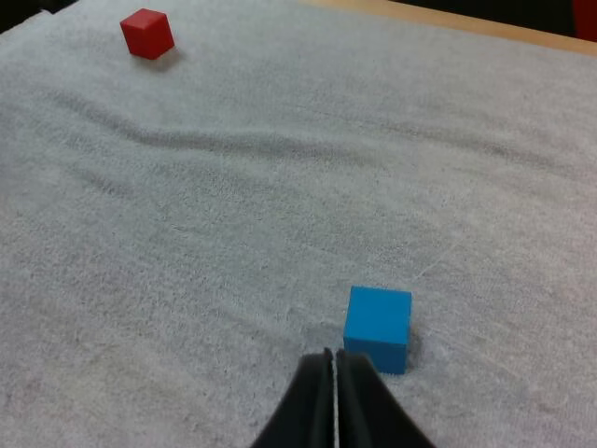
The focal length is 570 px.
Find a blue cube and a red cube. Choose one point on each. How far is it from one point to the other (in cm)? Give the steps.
Blue cube: at (377, 326), depth ~ 35.8 cm
Red cube: at (148, 32), depth ~ 63.6 cm
Offset across the image ~ 35.7 cm
Depth offset = 63.6 - 35.8 = 27.8 cm
Distance = sqrt(offset across the image**2 + depth offset**2) = sqrt(35.7**2 + 27.8**2) = 45.2 cm
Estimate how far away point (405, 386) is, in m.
0.360
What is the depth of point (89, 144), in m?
0.555
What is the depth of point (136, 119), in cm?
57.6
